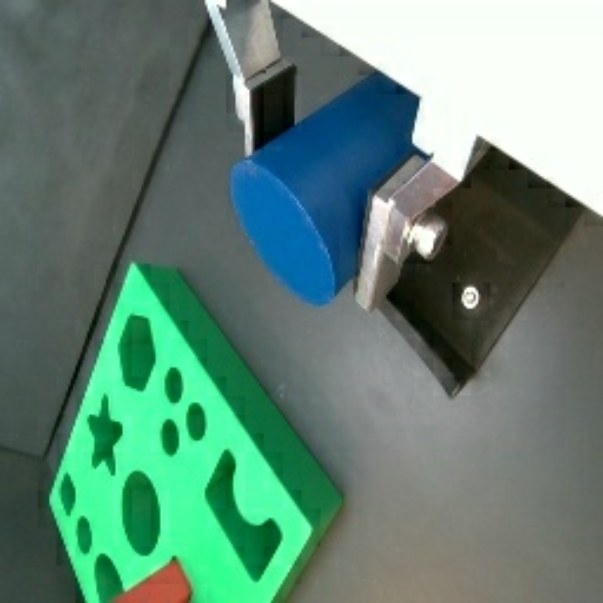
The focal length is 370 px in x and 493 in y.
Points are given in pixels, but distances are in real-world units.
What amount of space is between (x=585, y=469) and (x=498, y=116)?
0.20m

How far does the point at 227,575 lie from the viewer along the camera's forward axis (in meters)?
0.26

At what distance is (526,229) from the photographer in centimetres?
21.0

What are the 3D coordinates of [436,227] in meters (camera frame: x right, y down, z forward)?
(0.041, -0.017, 0.106)

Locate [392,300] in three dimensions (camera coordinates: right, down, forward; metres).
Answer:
(0.057, -0.002, 0.214)

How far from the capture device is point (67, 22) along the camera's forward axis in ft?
1.09

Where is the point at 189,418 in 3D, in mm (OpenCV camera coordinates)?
(-82, 67, 289)

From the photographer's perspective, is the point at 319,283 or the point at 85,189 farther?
the point at 85,189

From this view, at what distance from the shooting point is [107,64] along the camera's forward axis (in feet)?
1.14

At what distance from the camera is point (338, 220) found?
12.5cm

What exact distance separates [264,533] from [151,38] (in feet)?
1.14

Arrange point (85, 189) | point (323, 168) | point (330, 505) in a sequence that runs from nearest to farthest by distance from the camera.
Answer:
point (323, 168)
point (330, 505)
point (85, 189)

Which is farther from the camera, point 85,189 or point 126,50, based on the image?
point 85,189

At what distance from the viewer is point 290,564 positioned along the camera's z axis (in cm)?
23.4

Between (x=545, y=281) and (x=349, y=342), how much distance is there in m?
0.12

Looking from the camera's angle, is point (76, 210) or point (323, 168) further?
point (76, 210)

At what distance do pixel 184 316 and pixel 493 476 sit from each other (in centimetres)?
24.4

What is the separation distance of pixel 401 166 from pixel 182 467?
246 mm

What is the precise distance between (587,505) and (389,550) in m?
0.12

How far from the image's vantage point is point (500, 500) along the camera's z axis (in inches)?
8.57

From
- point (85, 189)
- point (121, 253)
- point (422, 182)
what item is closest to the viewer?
point (422, 182)

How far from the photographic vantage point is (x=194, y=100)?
14.37 inches

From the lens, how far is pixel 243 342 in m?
0.32
